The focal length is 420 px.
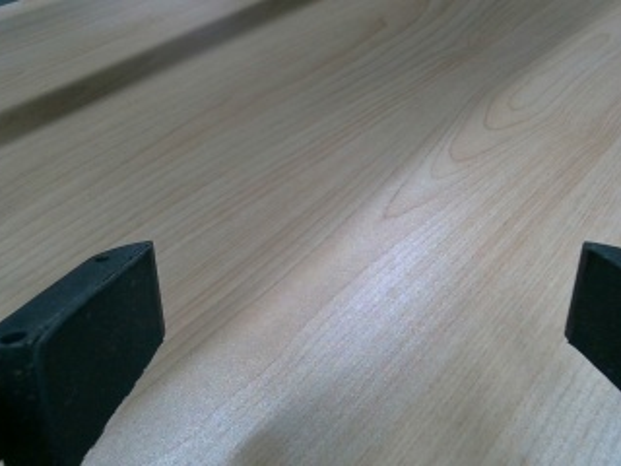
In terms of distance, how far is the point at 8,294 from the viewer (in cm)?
15.8

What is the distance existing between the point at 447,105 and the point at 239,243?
128 mm

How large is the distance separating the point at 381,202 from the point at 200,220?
7.4 cm

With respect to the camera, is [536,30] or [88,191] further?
[536,30]

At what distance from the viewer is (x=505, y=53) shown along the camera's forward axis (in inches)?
9.53

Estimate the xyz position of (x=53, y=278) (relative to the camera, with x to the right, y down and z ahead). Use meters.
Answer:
(-0.097, 0.017, 0.160)

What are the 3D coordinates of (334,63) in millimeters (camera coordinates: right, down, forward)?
(15, -103, 255)

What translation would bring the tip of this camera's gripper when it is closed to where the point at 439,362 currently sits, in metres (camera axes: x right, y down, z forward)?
(0.025, 0.030, 0.008)

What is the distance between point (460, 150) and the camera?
18.5cm

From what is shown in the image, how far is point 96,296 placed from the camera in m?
0.071

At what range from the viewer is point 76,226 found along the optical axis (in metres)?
0.180

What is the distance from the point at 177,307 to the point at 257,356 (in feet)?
0.116

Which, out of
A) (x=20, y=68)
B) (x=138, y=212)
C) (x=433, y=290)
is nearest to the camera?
(x=433, y=290)

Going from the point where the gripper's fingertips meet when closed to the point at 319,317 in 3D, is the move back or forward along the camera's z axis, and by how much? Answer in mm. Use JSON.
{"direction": "forward", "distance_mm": 23}

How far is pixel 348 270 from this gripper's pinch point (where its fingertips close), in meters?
0.035

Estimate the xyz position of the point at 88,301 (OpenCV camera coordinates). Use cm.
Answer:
(-3.6, 1.1, 6.9)

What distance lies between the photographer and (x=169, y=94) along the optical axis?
251 mm

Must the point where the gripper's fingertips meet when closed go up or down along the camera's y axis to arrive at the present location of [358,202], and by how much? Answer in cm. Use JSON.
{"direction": "up", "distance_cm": 2.0}

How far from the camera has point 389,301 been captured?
0.450 ft

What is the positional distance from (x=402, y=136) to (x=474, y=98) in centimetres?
5.0

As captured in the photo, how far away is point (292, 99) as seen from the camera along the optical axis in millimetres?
231

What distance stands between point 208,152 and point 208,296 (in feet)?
0.283

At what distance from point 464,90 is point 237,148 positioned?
122 mm

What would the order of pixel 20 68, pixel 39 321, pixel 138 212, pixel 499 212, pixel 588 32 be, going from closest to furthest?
1. pixel 39 321
2. pixel 499 212
3. pixel 138 212
4. pixel 588 32
5. pixel 20 68

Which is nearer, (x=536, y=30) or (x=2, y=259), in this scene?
(x=2, y=259)

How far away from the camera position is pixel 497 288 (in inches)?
5.34

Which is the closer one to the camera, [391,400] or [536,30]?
[391,400]
